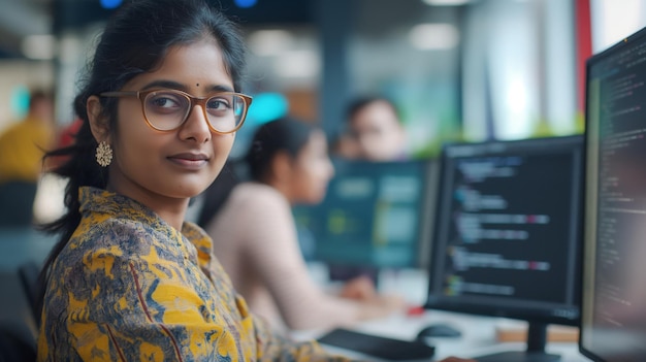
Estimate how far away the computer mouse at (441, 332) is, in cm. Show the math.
Endpoints: (417, 335), (461, 333)
True span ≈ 12.0 cm
Apparent span = √((461 − 417)² + (335 − 333)²) = 44 px
Focal length ≈ 660 px
Distance = focal length × true span / apparent span = 660 × 12.0 / 44 = 180.0 cm
